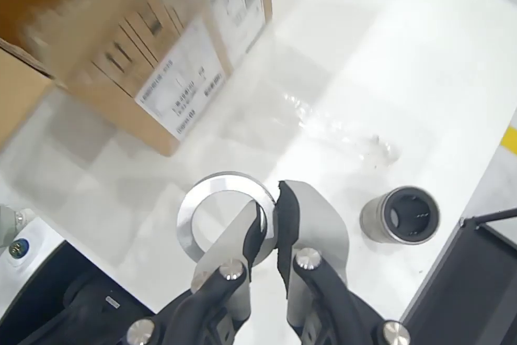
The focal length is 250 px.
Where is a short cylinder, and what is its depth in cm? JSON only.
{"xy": [400, 216], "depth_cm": 24.9}
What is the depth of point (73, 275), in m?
0.644
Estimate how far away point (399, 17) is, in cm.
30.5
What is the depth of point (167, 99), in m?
0.247
